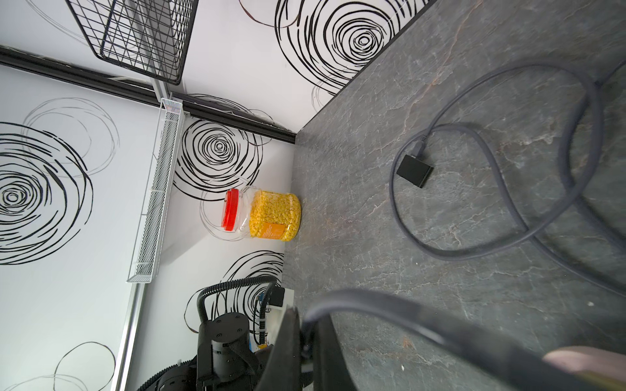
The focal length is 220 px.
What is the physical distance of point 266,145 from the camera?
80.1 cm

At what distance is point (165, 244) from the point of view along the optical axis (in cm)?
63.8

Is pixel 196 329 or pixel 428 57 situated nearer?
pixel 428 57

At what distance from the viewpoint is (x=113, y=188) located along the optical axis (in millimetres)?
602

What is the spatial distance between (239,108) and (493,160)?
0.708 metres

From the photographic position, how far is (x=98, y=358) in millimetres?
548

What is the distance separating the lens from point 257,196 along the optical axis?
0.595m

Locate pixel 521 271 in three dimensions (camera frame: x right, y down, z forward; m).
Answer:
(0.183, 0.061, 0.186)

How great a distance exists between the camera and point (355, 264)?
15.04 inches

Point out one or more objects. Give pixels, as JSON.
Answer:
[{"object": "gray cable", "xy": [457, 256]}]

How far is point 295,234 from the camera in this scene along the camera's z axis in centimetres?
62.7

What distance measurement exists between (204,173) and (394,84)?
1.957ft

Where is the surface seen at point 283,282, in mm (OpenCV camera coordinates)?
(-73, 254, 681)

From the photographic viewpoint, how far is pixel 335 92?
582 mm

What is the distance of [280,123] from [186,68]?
31.2 centimetres

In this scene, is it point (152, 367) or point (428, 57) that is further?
point (152, 367)

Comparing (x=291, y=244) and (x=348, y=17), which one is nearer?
(x=348, y=17)

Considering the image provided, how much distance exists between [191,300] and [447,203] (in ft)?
2.298
